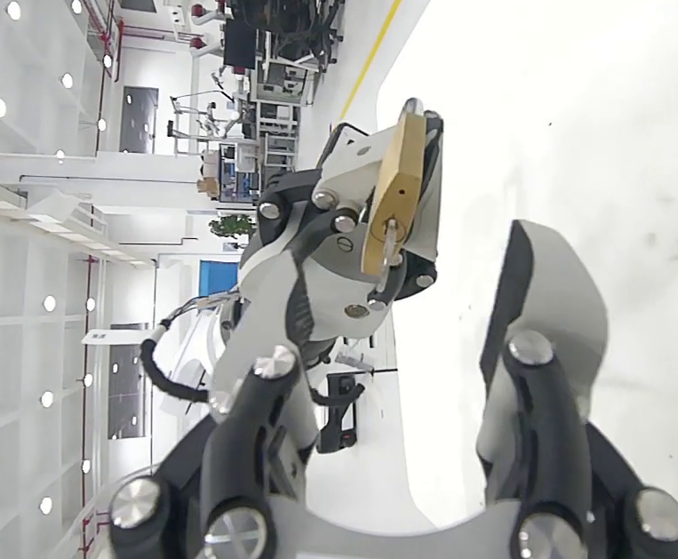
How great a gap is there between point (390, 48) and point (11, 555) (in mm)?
5531

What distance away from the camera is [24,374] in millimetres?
4589

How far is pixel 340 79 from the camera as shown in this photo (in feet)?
12.69

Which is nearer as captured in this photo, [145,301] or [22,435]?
[22,435]

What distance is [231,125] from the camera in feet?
17.89

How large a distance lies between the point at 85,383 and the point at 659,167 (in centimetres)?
645.1

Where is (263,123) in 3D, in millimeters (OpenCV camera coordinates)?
(-928, -1974, 5378)

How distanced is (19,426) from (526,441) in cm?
562.0

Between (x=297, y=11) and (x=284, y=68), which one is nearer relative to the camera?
(x=297, y=11)

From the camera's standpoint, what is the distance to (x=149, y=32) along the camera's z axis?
5.65m

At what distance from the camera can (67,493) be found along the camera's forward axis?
514.3cm

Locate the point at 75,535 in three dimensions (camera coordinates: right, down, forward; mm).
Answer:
(-3064, 2991, 5151)

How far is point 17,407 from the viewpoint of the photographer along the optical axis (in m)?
4.43

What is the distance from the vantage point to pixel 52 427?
5.02 m

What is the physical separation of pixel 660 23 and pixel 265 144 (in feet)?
18.18

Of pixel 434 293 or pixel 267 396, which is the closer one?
pixel 267 396

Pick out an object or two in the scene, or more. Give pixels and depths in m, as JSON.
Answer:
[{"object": "brass lock", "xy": [399, 187], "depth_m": 0.130}, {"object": "silver key", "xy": [388, 244], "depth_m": 0.144}]

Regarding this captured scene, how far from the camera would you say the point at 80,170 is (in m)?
4.38
